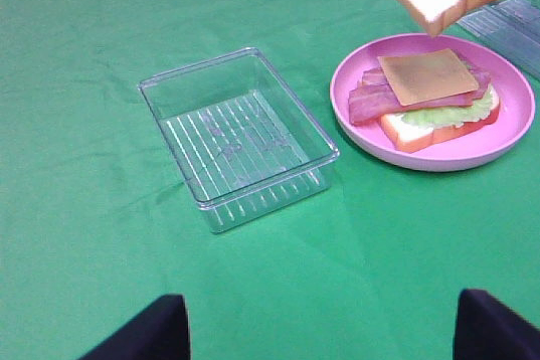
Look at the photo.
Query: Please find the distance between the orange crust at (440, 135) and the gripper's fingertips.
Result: About 40.9 cm
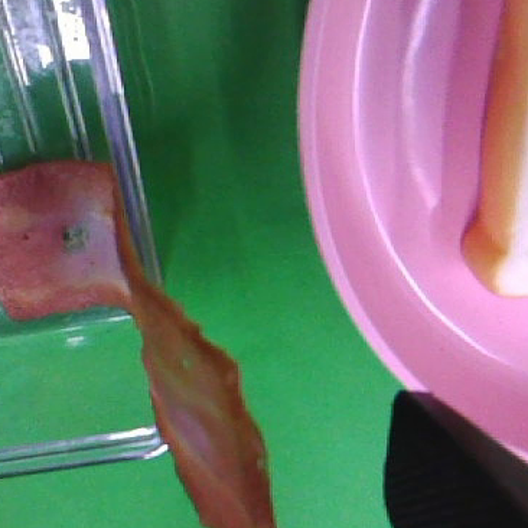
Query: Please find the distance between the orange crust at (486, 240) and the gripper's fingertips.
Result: About 9.4 cm
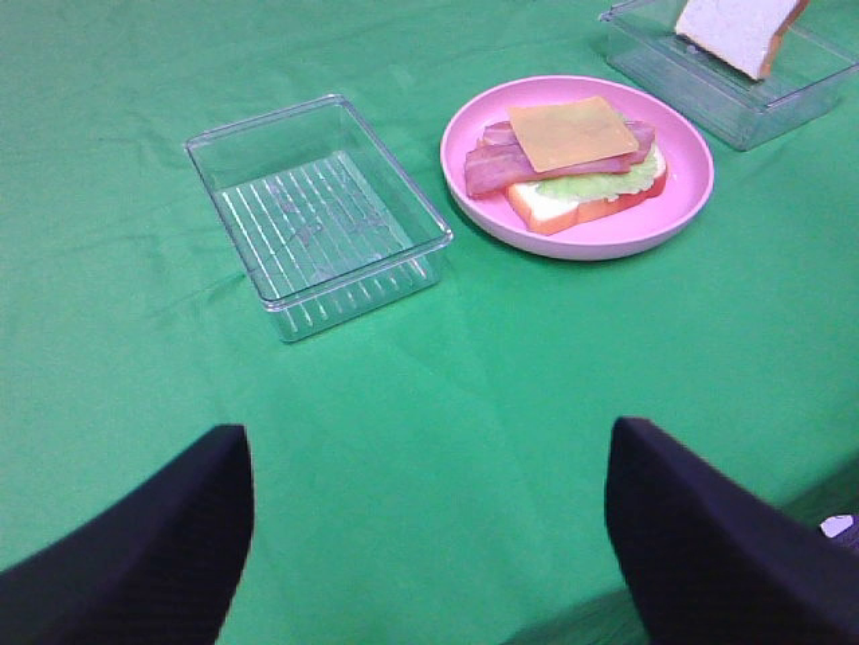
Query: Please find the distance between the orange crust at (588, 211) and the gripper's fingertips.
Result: About 40.9 cm
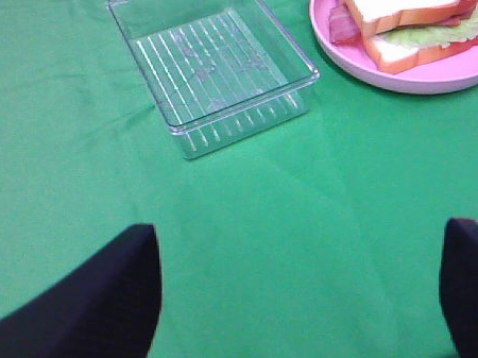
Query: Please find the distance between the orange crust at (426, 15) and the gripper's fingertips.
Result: About 40.8 cm
